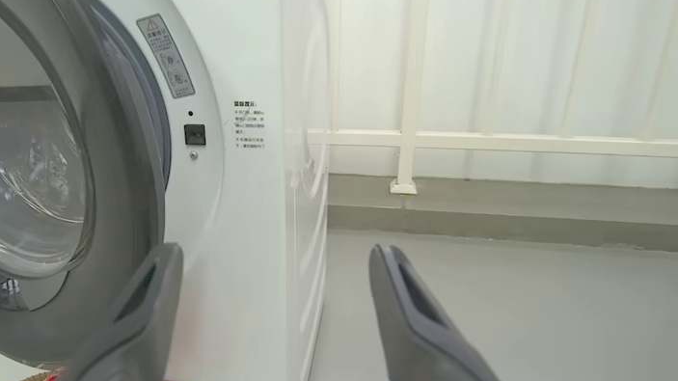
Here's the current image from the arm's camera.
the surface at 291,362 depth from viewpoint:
0.57 metres.
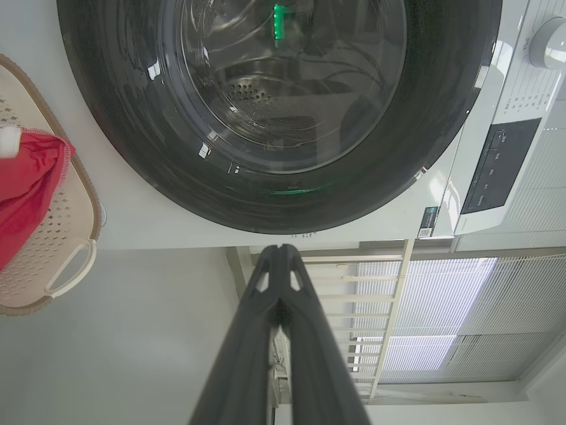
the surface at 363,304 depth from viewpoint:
1.96 metres.
